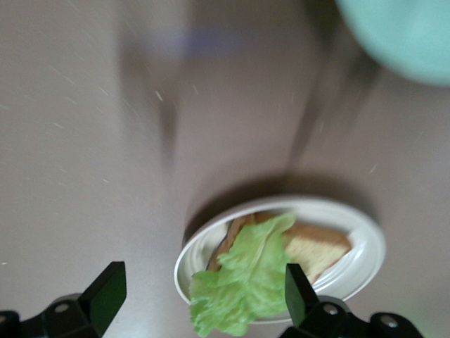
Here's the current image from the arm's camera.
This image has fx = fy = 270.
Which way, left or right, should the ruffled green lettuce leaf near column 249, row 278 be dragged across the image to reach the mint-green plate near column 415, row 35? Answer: right
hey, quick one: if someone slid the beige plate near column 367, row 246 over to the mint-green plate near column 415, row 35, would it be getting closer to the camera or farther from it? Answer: closer
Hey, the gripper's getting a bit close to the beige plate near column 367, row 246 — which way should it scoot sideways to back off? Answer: left
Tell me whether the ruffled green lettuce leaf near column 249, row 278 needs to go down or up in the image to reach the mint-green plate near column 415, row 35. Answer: up
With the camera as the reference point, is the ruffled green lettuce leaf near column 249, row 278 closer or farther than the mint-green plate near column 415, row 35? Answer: farther
